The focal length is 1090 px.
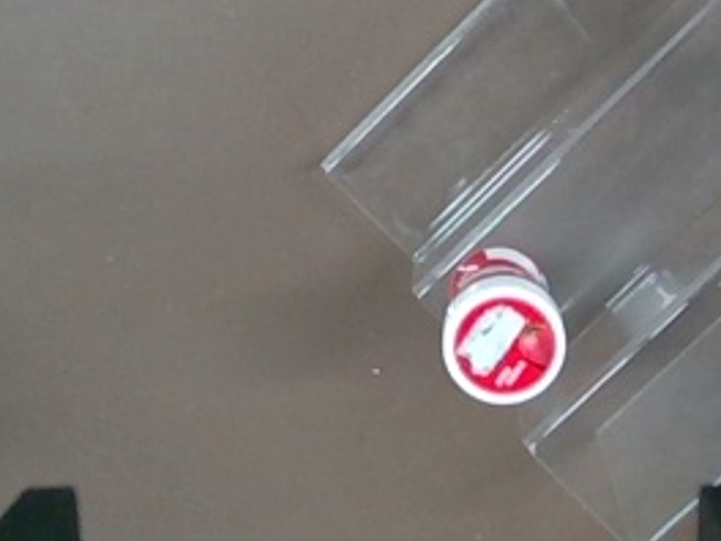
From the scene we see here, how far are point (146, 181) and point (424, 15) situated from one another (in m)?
0.189

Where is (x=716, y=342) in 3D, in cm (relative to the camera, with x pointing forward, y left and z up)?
(57.0, -18.9, -3.9)

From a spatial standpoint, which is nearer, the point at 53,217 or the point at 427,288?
the point at 427,288

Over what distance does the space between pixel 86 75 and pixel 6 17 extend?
55 mm

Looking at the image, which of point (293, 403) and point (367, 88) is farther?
point (293, 403)

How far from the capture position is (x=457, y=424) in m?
0.656

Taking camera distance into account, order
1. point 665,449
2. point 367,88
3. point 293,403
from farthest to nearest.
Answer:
point 293,403, point 367,88, point 665,449

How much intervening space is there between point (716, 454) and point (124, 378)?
1.127ft

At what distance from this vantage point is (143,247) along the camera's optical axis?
2.148 feet

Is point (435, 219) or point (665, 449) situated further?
point (435, 219)

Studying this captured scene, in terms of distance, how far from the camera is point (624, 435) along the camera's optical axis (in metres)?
0.595

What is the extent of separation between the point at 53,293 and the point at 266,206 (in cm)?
13.7

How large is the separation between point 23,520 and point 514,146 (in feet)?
1.658

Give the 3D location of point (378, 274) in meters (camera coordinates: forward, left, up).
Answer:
(0.643, -0.011, -0.002)

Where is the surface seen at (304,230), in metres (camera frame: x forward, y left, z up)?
(0.642, 0.032, 0.024)

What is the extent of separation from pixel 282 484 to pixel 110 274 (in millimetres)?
161

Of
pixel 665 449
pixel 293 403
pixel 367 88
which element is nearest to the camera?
pixel 665 449

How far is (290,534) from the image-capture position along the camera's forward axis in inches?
26.91

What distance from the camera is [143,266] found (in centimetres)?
65.8

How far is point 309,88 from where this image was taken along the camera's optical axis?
622 mm

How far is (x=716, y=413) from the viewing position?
547 mm

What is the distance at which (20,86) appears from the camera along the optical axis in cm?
64.1

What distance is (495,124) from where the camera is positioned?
615mm
